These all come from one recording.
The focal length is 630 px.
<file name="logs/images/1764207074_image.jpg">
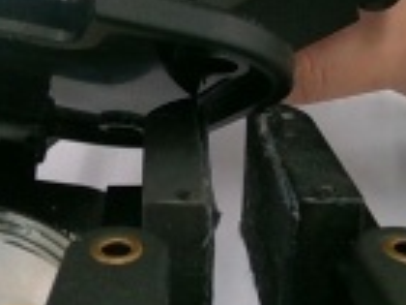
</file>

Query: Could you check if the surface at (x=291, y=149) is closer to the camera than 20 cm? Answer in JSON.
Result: {"estimate": true}
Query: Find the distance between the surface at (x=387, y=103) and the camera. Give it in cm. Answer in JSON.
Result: {"estimate_cm": 32.2}
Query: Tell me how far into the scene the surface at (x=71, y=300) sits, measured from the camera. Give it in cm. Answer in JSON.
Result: {"estimate_cm": 6.5}
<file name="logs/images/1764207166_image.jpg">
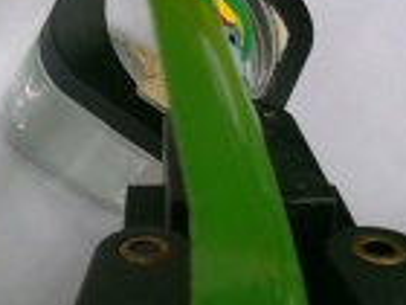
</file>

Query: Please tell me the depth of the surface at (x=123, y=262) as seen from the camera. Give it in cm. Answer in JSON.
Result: {"estimate_cm": 7.7}
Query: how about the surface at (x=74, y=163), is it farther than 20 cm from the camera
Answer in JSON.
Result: {"estimate": true}
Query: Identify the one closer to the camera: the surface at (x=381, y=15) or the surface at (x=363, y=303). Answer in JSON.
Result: {"estimate": "surface at (x=363, y=303)"}
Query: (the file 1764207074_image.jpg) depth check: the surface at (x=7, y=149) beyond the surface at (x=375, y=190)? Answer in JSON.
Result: {"estimate": false}
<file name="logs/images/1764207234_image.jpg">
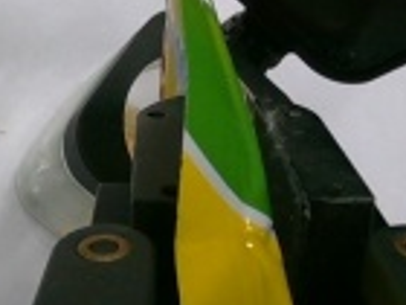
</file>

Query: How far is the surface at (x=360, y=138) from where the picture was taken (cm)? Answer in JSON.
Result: {"estimate_cm": 36.7}
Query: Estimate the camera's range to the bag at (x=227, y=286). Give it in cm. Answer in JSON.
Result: {"estimate_cm": 7.6}
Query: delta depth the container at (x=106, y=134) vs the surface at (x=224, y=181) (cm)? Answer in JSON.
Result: {"estimate_cm": 11.5}
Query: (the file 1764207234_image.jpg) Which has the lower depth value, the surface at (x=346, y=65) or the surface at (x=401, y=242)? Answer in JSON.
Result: {"estimate": "surface at (x=401, y=242)"}
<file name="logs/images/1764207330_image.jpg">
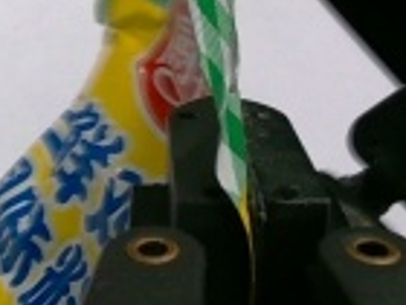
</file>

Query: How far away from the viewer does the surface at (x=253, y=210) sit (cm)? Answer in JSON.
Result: {"estimate_cm": 8.8}
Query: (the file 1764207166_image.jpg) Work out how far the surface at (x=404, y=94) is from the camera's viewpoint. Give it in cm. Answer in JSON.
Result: {"estimate_cm": 34.1}
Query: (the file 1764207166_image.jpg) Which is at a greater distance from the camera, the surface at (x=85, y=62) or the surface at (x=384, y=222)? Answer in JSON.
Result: {"estimate": "surface at (x=384, y=222)"}
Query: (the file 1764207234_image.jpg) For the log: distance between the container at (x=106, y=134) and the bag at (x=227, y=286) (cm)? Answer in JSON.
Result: {"estimate_cm": 13.0}
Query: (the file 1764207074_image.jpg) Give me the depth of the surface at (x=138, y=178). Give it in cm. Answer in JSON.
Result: {"estimate_cm": 24.5}
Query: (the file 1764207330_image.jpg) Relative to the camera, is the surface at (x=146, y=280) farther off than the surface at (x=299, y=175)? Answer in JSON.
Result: {"estimate": false}
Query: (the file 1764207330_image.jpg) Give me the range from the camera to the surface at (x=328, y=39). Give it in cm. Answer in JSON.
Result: {"estimate_cm": 55.2}
